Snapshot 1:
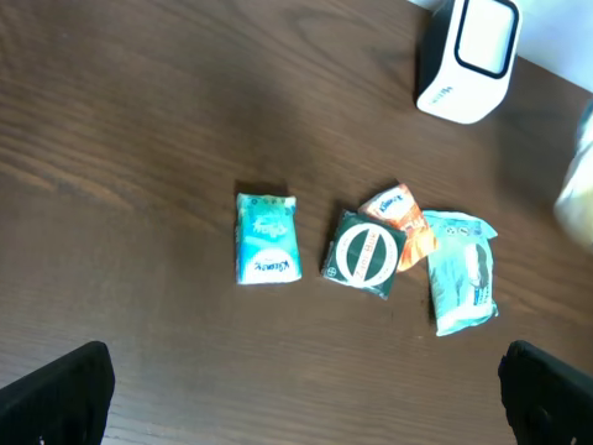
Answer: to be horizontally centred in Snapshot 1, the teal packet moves left.
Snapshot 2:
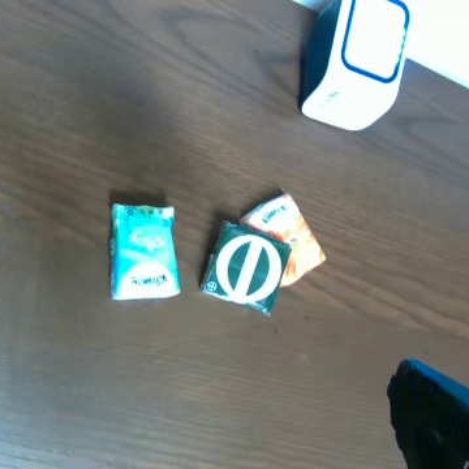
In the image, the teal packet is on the left.
